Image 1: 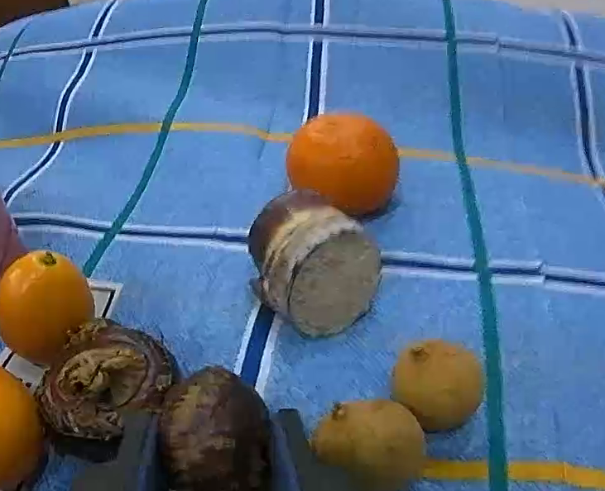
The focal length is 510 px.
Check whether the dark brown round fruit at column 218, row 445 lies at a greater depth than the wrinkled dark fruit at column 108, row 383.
No.

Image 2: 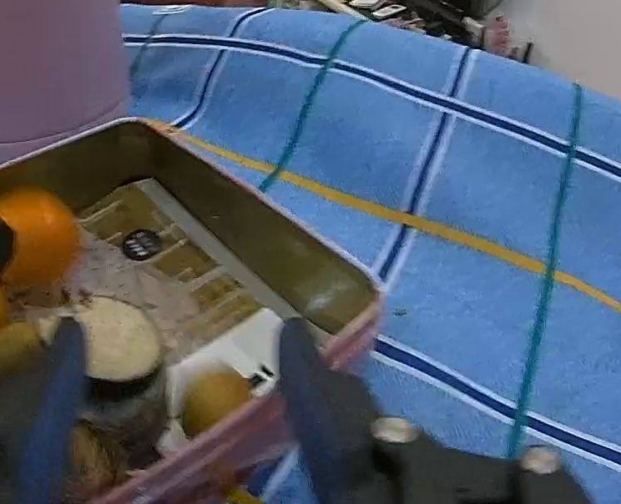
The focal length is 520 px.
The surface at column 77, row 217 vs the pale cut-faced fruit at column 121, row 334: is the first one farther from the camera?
Yes.

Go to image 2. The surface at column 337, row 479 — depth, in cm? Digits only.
7.5

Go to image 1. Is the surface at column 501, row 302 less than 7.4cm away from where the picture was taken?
No.

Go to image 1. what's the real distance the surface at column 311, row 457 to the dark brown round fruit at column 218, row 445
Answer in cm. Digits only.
2.1

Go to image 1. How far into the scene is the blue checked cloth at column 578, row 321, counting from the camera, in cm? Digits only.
16.2

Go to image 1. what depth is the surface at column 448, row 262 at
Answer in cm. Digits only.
18.8

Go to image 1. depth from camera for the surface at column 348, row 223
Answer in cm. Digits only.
15.7

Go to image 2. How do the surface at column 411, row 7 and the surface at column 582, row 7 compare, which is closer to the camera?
surface at column 582, row 7

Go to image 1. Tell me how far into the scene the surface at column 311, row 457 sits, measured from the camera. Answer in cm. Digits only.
9.6

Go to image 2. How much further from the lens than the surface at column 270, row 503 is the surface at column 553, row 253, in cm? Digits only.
8.9

